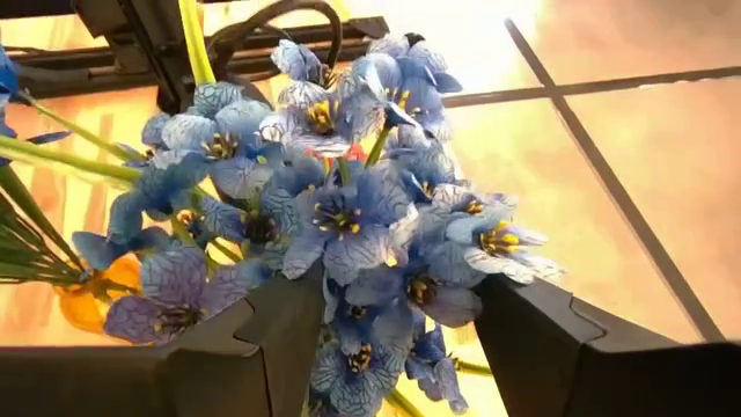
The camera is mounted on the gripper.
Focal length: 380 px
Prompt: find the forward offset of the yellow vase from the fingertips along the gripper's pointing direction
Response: 15.2 centimetres

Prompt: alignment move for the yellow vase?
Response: 23.2 centimetres to the left; 11.6 centimetres down

